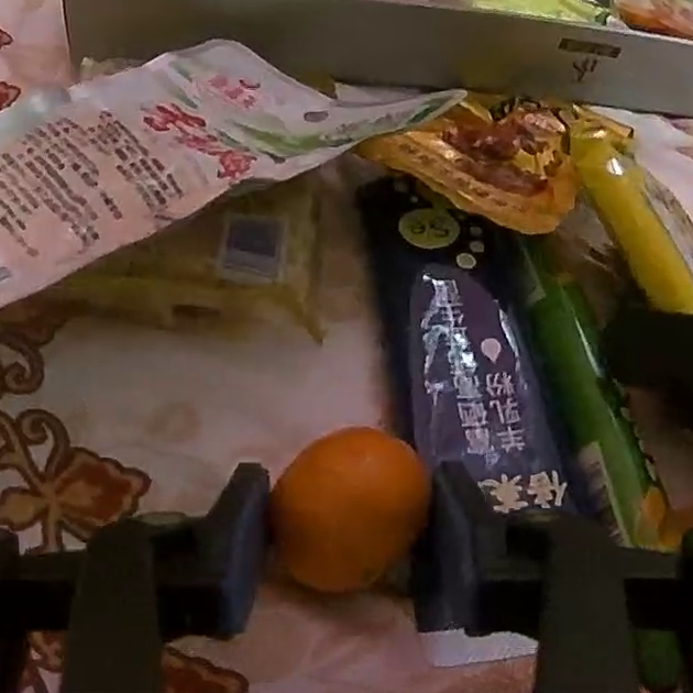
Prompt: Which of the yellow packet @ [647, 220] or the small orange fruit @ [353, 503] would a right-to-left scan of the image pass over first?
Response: the yellow packet

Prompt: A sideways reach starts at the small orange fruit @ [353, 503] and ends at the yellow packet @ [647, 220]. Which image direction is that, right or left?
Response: right

